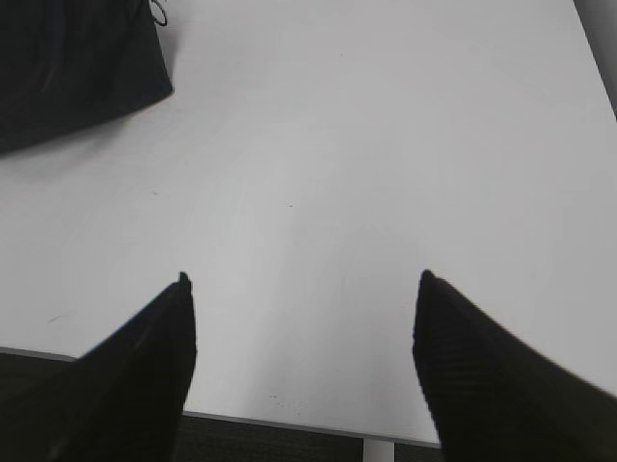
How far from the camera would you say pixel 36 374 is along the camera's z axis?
12.44 inches

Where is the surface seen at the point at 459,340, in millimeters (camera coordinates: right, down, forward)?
(29, 25, 93)

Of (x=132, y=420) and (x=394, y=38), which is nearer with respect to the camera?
(x=132, y=420)

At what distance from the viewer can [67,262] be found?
1.205 ft

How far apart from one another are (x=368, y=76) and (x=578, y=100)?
0.227m

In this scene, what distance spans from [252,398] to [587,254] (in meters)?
0.300

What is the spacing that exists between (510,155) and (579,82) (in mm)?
155

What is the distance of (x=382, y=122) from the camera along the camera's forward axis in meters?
0.473

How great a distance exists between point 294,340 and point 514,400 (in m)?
0.286

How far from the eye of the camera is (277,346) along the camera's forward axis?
342 millimetres

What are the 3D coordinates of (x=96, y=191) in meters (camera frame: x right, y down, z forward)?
(-0.182, -0.019, 0.406)

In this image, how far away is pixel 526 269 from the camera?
391 millimetres

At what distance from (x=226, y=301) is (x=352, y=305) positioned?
9.6 cm

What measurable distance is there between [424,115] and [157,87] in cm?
26.6

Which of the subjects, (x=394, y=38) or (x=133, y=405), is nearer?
(x=133, y=405)

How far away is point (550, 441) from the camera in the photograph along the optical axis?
6.0cm

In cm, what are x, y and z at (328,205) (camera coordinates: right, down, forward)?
(1.5, -0.7, 41.3)

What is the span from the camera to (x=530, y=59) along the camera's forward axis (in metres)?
0.545

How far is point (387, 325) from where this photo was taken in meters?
0.356

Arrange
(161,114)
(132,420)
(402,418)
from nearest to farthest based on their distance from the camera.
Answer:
(132,420) < (402,418) < (161,114)

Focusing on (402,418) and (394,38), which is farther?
(394,38)

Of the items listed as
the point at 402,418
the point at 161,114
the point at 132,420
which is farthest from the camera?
the point at 161,114

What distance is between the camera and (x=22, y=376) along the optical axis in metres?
0.321
